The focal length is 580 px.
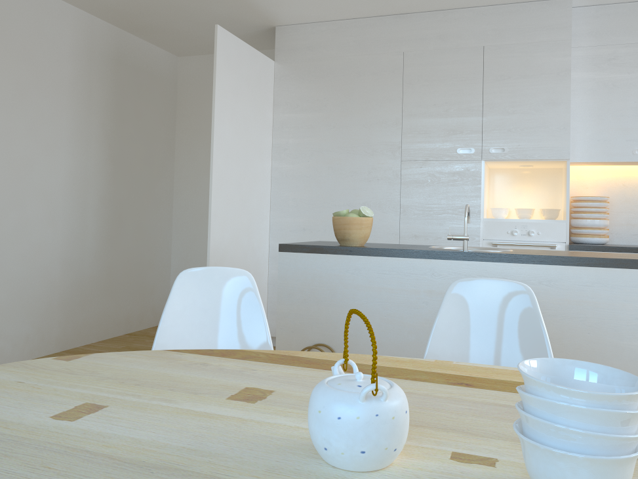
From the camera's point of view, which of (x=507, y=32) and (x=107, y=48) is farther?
(x=107, y=48)

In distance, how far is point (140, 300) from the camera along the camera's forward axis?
5.46 meters

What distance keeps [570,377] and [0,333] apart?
4.10m

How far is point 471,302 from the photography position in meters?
1.88

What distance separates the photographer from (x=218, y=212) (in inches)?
159

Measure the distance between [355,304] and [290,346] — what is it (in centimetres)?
40

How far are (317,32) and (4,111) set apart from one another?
242cm

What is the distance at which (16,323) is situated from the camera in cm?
414

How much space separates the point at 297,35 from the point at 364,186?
4.58 ft

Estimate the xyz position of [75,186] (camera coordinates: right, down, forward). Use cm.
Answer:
(-194, -43, 459)

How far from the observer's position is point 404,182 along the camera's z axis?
4.47 m

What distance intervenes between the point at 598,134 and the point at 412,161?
1345 mm

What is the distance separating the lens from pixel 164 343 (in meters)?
1.91

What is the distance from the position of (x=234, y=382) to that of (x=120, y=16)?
14.1 feet

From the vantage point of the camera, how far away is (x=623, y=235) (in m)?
4.49

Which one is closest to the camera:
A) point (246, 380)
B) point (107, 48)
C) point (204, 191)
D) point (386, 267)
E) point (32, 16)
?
point (246, 380)

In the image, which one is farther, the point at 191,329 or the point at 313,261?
the point at 313,261

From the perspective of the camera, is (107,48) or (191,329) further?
(107,48)

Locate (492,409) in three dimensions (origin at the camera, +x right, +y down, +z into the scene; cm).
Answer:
(32, 32, 111)

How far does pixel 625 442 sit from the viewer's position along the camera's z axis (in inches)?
27.2

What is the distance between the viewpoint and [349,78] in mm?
4592

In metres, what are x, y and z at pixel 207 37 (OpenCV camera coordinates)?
(-1.01, -1.83, 5.15)

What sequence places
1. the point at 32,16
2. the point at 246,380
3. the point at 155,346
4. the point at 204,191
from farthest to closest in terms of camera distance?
the point at 204,191 > the point at 32,16 > the point at 155,346 > the point at 246,380
